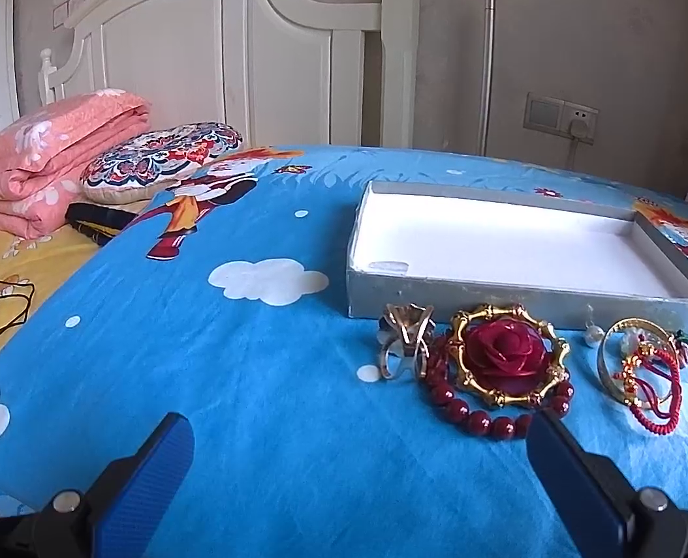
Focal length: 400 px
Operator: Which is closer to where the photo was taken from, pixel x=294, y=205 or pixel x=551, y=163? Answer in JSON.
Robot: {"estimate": "pixel x=294, y=205"}
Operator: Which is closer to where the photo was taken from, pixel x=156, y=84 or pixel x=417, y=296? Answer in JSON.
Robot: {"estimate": "pixel x=417, y=296"}
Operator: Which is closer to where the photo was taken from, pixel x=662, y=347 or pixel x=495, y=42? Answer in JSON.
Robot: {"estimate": "pixel x=662, y=347"}
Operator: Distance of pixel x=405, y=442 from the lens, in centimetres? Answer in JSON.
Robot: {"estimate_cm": 17.1}
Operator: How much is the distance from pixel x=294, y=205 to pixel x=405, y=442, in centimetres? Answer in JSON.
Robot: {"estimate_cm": 29.2}
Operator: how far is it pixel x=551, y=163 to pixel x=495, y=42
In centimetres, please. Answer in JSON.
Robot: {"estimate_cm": 32.0}
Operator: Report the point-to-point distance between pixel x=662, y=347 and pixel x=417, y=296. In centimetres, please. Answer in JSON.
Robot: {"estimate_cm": 16.6}
